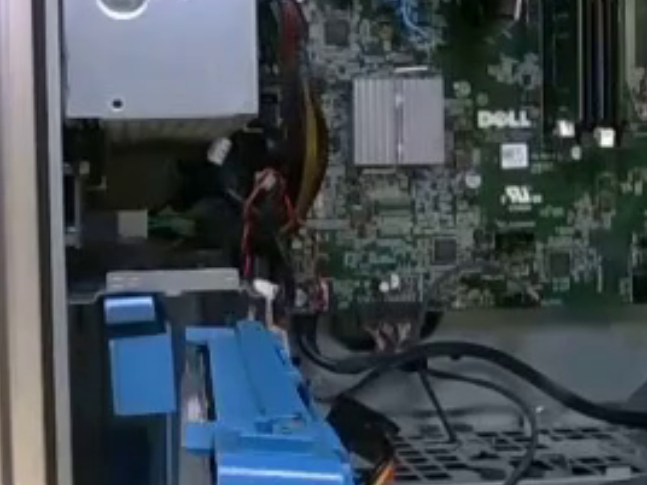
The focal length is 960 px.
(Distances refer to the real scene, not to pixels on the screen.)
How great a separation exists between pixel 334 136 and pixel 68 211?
177 millimetres

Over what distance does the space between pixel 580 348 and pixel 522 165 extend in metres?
0.101

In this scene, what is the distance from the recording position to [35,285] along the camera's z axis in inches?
18.16

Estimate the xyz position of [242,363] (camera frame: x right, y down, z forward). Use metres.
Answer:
(-0.017, 0.026, 0.202)

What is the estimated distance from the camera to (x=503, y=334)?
0.502 meters

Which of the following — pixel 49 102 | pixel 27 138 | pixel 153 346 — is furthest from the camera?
pixel 27 138

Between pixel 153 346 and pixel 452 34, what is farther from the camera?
pixel 452 34

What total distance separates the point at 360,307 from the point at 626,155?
15.4cm

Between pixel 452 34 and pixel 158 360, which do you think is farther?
pixel 452 34

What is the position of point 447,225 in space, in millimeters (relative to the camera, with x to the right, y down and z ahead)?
(59, -8, 481)

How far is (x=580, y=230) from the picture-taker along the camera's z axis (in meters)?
0.496

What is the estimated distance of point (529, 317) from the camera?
0.505m

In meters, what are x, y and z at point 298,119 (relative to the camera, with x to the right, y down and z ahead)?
(-0.011, -0.050, 0.394)

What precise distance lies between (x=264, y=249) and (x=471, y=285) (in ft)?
0.395

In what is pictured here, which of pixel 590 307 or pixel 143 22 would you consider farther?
pixel 590 307

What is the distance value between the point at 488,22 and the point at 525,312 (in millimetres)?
158

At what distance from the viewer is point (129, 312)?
0.309 meters

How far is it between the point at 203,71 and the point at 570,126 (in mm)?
225

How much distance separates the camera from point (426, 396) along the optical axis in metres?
0.492

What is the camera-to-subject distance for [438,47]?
1.559 ft

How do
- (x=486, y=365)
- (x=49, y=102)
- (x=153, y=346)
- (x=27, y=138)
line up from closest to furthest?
(x=49, y=102), (x=153, y=346), (x=27, y=138), (x=486, y=365)

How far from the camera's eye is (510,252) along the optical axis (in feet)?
1.603

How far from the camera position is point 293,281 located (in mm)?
429
